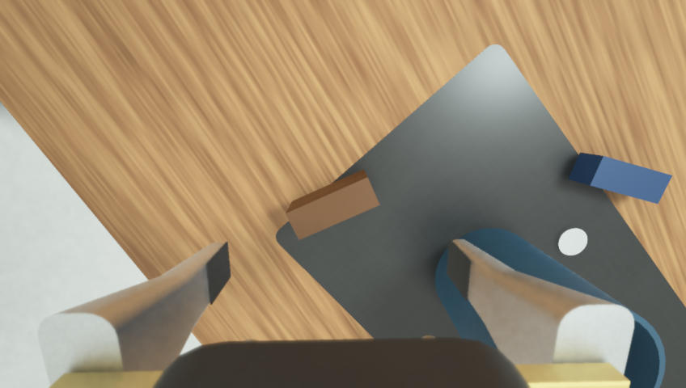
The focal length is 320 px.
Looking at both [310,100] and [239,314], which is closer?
[310,100]

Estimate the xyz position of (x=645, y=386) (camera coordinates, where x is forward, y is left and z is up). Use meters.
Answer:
(0.174, -0.164, -0.104)

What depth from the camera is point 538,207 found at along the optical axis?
261 mm

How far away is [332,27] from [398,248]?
0.176 metres

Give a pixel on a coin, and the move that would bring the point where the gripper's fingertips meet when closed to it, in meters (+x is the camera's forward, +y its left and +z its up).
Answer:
[572, 241], offset (0.134, -0.192, -0.013)

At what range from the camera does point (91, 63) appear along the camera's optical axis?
0.230m

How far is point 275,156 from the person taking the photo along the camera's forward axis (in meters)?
0.248

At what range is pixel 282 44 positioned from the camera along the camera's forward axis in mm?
229

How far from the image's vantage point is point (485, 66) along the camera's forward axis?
0.771 ft

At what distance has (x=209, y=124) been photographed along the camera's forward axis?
242 millimetres

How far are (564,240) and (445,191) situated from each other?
110 millimetres

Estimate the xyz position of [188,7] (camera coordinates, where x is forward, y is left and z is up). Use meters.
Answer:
(0.223, 0.107, 0.129)

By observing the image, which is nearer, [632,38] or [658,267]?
[632,38]

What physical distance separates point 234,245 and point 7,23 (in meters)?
0.220

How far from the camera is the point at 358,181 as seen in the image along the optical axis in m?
0.219

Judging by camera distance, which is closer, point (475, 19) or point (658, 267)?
point (475, 19)

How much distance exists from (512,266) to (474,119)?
0.362 ft

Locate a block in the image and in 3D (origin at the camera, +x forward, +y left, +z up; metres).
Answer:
[332, 204], at (0.222, 0.008, -0.008)

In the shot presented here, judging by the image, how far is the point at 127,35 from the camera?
0.227m
